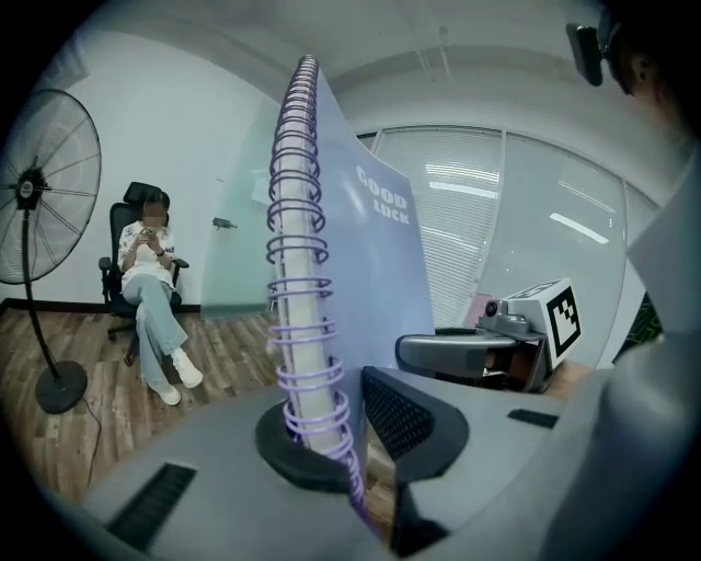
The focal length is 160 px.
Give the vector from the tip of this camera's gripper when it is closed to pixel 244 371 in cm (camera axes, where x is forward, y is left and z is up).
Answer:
(88.6, 78.0, -59.7)

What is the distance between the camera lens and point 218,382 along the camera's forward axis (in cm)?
80.1

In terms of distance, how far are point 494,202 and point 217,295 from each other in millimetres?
2422

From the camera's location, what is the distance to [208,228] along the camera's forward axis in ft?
3.856

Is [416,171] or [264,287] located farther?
[264,287]

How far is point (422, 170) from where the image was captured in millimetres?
1045

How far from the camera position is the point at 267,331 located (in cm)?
161.1

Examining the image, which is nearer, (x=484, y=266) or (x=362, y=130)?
(x=484, y=266)

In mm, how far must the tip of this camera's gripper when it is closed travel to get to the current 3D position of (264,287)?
1965

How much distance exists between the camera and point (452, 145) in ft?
2.969

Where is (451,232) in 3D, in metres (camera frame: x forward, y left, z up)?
(0.941, -0.645, 0.320)

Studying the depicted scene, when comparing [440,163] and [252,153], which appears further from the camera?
[252,153]

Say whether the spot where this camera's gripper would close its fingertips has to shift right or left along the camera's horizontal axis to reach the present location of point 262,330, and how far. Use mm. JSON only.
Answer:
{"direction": "left", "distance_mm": 942}

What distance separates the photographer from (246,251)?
1520mm

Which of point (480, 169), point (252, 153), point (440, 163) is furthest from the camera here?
point (252, 153)

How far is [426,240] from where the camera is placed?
1.029m

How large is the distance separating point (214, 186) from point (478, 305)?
2.201 meters

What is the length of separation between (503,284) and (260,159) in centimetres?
221.6

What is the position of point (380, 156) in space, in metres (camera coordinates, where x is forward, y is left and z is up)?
(1.238, -0.261, 1.119)

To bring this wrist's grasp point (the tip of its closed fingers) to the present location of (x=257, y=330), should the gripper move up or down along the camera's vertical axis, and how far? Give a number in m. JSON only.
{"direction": "down", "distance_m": 0.442}

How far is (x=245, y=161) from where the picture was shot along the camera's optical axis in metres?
1.193

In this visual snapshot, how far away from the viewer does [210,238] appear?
1217mm

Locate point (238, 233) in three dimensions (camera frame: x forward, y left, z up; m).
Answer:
(1.397, 1.098, 0.477)

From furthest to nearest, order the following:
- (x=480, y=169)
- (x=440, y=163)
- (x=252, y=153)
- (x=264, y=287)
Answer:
(x=264, y=287) > (x=252, y=153) > (x=440, y=163) > (x=480, y=169)

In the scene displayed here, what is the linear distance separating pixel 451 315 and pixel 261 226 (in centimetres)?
185.4

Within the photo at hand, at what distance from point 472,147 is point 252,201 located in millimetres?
1933

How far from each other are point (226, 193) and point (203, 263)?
0.678m
